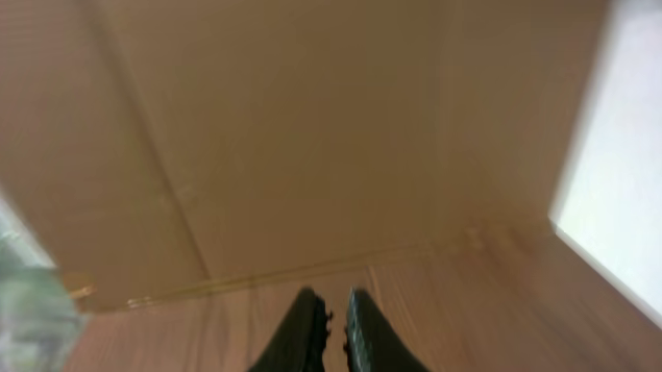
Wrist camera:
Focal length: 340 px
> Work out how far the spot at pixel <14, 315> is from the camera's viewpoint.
around 0.528 m
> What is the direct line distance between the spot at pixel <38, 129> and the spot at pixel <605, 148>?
around 0.733 m
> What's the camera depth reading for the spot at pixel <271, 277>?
around 0.562 m
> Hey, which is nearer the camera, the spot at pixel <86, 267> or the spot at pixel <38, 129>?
the spot at pixel <38, 129>
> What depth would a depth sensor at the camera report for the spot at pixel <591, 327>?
around 0.441 m
